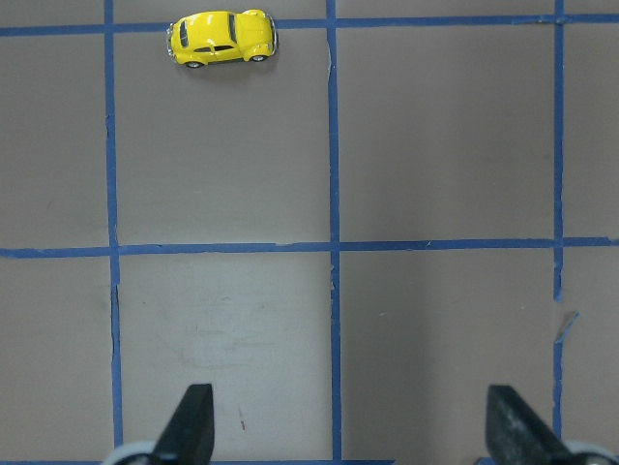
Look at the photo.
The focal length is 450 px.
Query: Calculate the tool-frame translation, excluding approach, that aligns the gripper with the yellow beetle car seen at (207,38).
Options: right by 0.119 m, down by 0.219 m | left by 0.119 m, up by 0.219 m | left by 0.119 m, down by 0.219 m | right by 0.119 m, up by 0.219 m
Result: left by 0.119 m, up by 0.219 m
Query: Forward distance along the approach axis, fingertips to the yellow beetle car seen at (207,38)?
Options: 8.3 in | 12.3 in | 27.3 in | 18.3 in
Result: 12.3 in
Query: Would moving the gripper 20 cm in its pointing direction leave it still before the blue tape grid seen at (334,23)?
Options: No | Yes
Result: Yes
